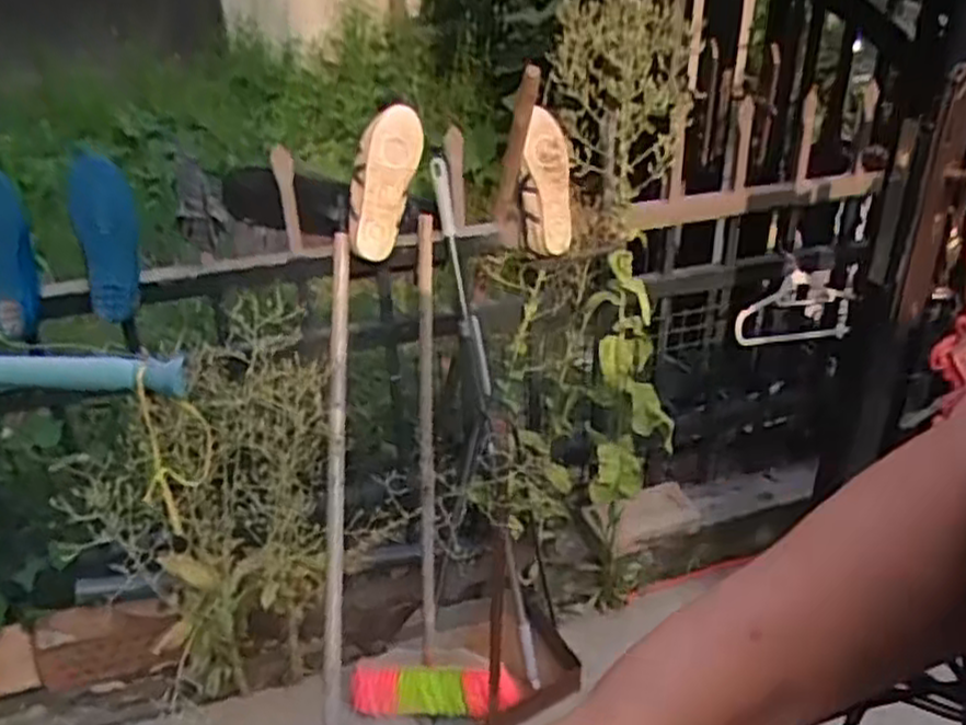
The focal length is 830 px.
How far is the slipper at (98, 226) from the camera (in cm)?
122.2
